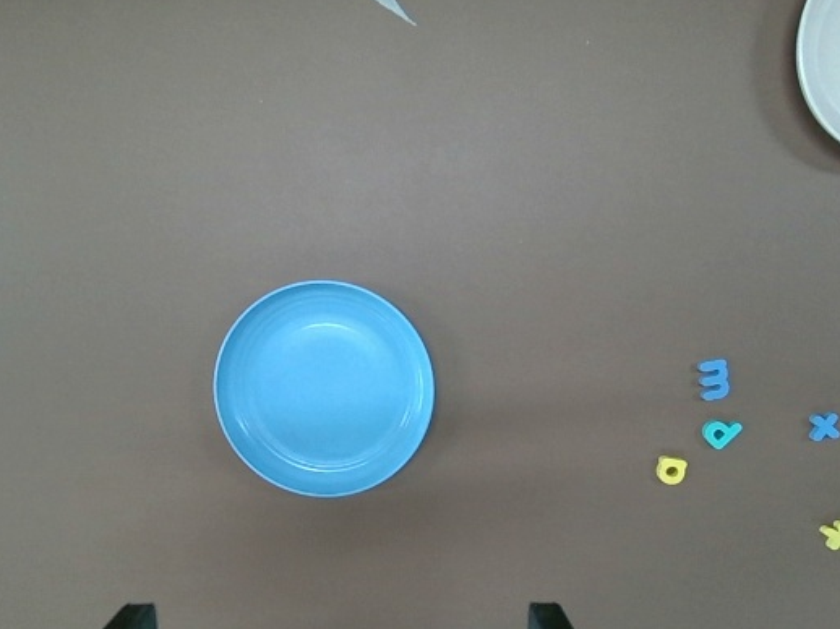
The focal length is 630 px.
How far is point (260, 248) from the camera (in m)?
0.567
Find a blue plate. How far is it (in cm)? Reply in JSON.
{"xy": [323, 376], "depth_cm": 58.0}
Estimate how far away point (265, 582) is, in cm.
62.0
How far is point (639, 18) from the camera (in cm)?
52.7
